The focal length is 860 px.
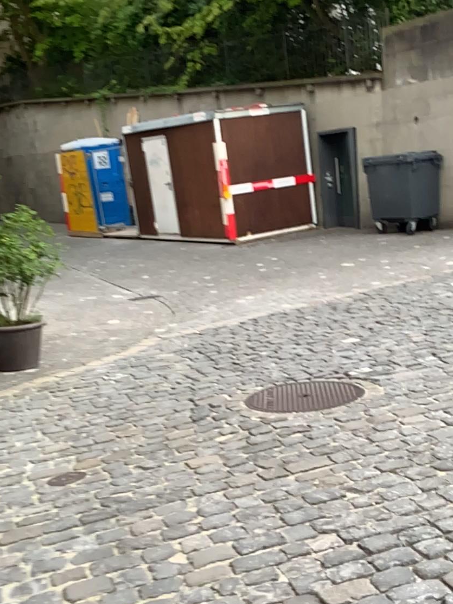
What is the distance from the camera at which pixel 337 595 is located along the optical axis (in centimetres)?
273

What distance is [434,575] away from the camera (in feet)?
9.07

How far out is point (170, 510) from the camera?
361 cm

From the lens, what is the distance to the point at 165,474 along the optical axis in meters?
4.06

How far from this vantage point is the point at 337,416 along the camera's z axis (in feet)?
15.2

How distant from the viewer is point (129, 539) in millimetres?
3370
